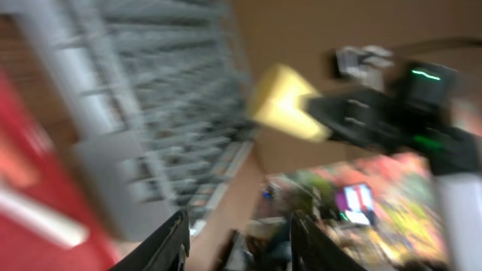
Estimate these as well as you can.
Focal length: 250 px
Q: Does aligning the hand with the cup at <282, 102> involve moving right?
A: yes
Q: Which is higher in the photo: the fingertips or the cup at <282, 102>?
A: the cup at <282, 102>
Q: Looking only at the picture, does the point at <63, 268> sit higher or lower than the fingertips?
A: lower
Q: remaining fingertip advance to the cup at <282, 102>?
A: 177 mm
